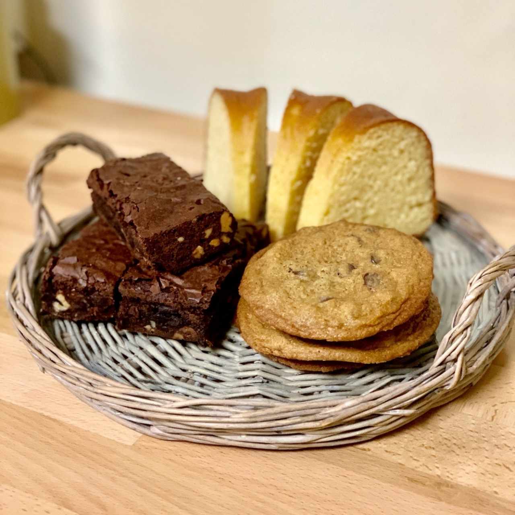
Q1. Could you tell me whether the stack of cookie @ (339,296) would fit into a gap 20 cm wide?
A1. Yes

